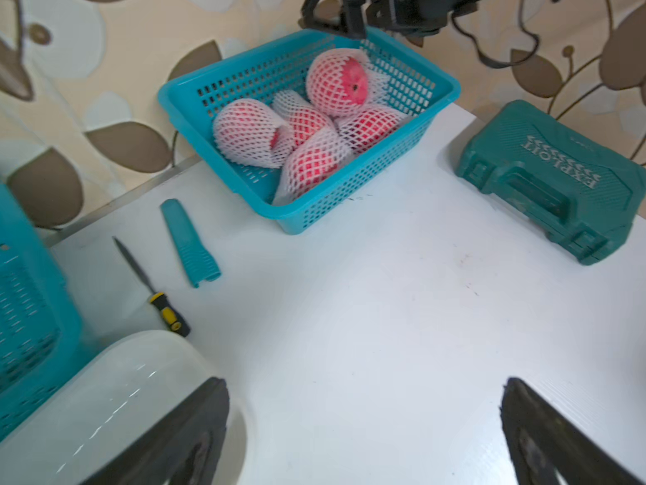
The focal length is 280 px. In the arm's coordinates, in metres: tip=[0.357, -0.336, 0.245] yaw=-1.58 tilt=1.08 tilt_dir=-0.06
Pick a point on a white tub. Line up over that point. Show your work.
White tub: pixel (117, 396)
Going straight down, the gripper lands at: (341, 425)
Gap right in the image ≈ -0.214 m
Gap up in the image ≈ 0.020 m
Image right, in the arm's axes = (cos(yaw), sin(yaw)) = (cos(-1.58), sin(-1.58)) = (-0.009, -1.000)
Image up, in the arm's axes = (-sin(yaw), cos(yaw)) = (1.000, -0.009)
Move = gap right × image right + gap up × image up = -0.214 × (-0.009, -1.000) + 0.020 × (1.000, -0.009) = (0.022, 0.214) m
New position = tip + move = (0.357, -0.336) + (0.022, 0.214) = (0.379, -0.122) m
Distance to move = √(0.022² + 0.214²) = 0.215 m
Lined up to begin with (within 0.02 m)? 0.215 ≥ 0.02, so no
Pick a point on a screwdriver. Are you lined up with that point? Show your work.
Screwdriver: pixel (148, 279)
Going straight down, the gripper lands at: (341, 425)
Gap right in the image ≈ -0.238 m
Gap up in the image ≈ 0.136 m
Image right, in the arm's axes = (cos(yaw), sin(yaw)) = (cos(-1.58), sin(-1.58)) = (-0.009, -1.000)
Image up, in the arm's axes = (-sin(yaw), cos(yaw)) = (1.000, -0.009)
Move = gap right × image right + gap up × image up = -0.238 × (-0.009, -1.000) + 0.136 × (1.000, -0.009) = (0.138, 0.237) m
New position = tip + move = (0.357, -0.336) + (0.138, 0.237) = (0.495, -0.099) m
Distance to move = √(0.138² + 0.237²) = 0.274 m
Lined up (within 0.02 m)? 0.274 ≥ 0.02, so no
